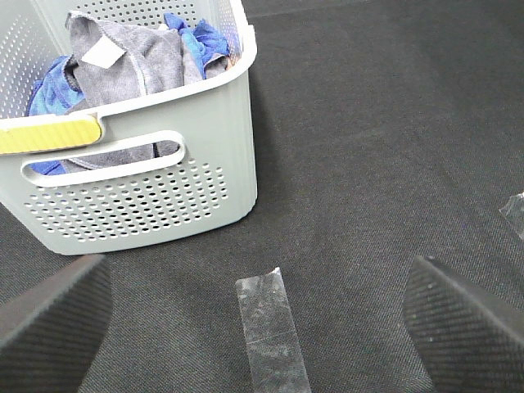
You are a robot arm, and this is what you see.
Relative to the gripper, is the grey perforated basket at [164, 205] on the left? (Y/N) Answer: Y.
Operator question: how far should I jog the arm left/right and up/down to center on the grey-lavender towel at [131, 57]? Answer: Left 12.8 cm, up 4.0 cm.
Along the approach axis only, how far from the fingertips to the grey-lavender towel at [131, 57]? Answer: About 33.5 cm.
